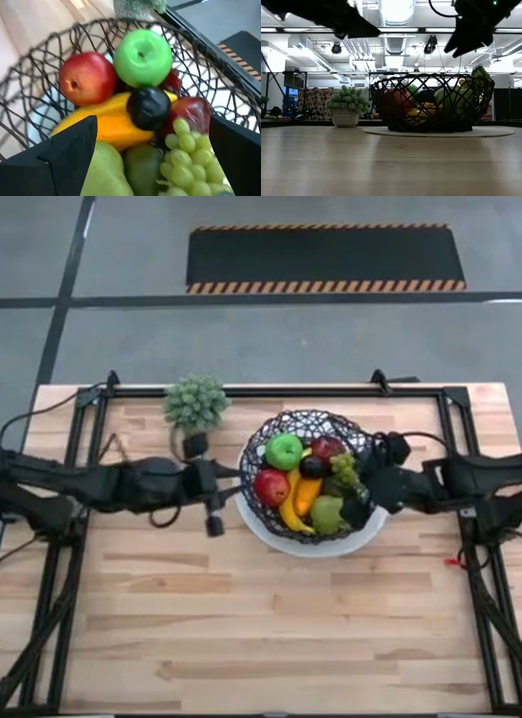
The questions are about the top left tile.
Operator: Work out how the tool tip must move in its own frame to touch the green apple near (142, 56).
Robot: 0.7 cm to the left, 1.8 cm up, 14.4 cm forward
Operator: Robot, how far forward along the tool axis is the dark round fruit near (149, 108) from your fingertips?
Robot: 10.2 cm
Operator: Based on the wrist camera, what up or down move of the end effector aligns it with the banana near (104, 124)?
Robot: 6.7 cm down
Operator: how far ahead of the gripper tips is the red apple near (88, 78) along its axis
Robot: 12.6 cm
Operator: Is the arm lined up on the dark round fruit near (149, 108), give or take 2.7 cm?
Robot: No
Operator: You're trying to reach the banana near (104, 124). Move left or right?
Robot: Left
Operator: For alignment with the red apple near (88, 78), is a left correction of the hand required?
Robot: Yes
